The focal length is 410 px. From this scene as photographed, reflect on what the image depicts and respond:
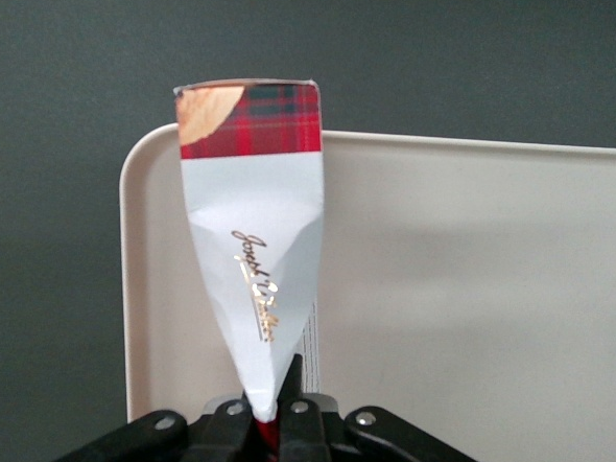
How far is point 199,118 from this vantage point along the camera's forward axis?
108mm

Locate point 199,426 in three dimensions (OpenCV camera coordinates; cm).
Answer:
(-3.1, 5.6, 11.5)

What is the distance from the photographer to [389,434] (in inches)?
3.95

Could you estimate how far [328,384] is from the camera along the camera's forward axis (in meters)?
0.23

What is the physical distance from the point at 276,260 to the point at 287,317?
17 millimetres

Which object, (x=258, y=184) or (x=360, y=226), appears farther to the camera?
(x=360, y=226)

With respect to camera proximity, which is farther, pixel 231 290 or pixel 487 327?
pixel 487 327

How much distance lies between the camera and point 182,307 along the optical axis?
8.46 inches

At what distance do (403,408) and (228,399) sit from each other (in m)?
0.15

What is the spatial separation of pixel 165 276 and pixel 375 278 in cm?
11.6

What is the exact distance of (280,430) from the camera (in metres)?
0.10

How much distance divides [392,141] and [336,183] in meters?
0.04

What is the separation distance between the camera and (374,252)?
9.05 inches

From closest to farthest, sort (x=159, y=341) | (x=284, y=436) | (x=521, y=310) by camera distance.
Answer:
(x=284, y=436), (x=159, y=341), (x=521, y=310)

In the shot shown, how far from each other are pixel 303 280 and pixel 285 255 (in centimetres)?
1.0

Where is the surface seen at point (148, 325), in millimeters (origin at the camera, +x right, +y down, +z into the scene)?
(-85, 51, 213)

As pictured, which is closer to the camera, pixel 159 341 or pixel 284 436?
pixel 284 436

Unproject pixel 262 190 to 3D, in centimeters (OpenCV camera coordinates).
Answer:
(-1.3, -1.1, 11.2)

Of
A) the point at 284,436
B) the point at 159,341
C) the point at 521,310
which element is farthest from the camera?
the point at 521,310

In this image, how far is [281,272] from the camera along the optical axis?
0.11 m

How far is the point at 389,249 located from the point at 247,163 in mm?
139

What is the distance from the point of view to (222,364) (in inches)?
8.71

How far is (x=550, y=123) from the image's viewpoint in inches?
9.11
